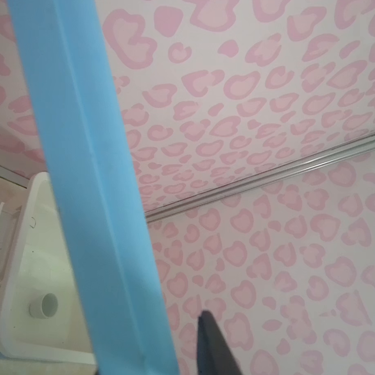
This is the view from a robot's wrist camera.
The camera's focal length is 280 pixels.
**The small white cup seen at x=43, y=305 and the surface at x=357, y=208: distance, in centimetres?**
My estimate is 81.8 centimeters.

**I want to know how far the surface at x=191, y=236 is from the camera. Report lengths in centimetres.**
Looks like 93.8 centimeters.

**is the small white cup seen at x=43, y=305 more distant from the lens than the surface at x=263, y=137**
no

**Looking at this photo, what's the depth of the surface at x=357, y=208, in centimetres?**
Estimated at 81.2 centimeters.

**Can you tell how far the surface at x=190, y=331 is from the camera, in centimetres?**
It's 85.5 centimeters away.

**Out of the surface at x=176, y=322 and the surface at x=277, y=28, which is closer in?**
The surface at x=277, y=28 is the nearer one.

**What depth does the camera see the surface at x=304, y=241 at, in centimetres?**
Roughly 83.0 centimeters from the viewpoint.

